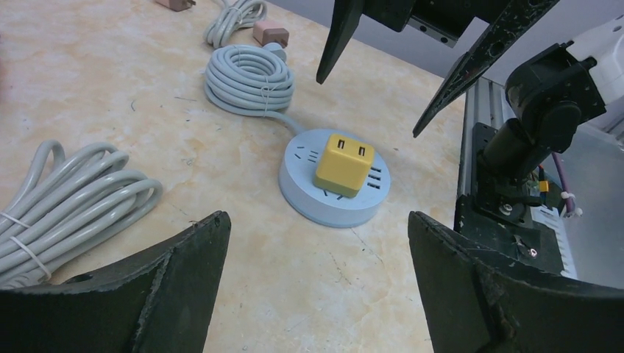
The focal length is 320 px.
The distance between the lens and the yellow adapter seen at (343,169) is 262 millimeters.
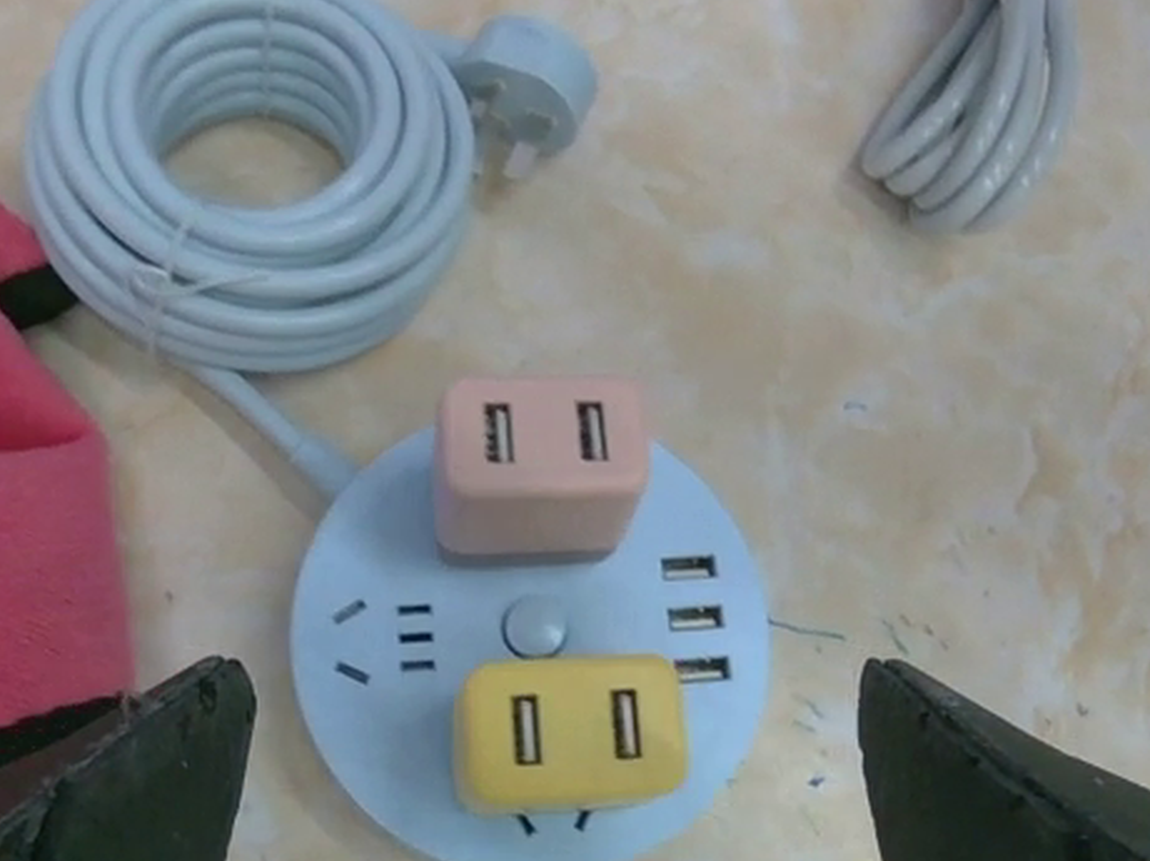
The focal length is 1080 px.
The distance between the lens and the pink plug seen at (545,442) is 205 millimeters.
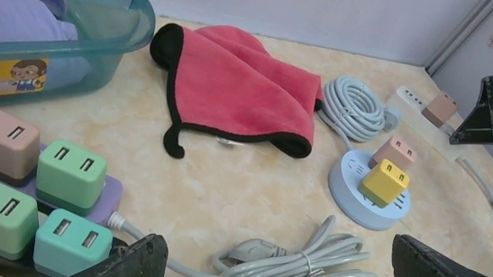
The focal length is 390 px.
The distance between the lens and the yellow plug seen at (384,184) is 444 millimeters.
